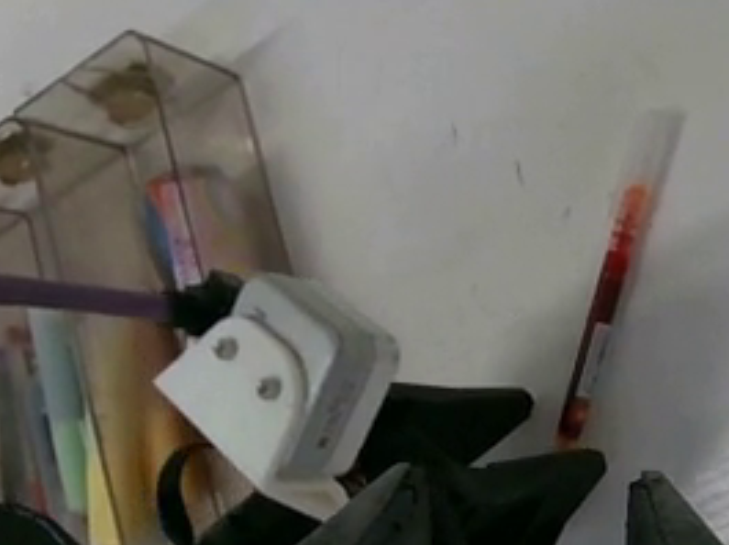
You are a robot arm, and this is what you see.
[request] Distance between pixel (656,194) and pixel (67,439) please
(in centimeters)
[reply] 31.7
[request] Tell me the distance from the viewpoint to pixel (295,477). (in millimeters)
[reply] 278
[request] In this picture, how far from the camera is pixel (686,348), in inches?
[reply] 15.4
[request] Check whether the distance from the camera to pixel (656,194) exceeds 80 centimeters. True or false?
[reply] False.
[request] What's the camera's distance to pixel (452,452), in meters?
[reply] 0.397
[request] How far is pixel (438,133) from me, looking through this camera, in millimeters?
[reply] 470
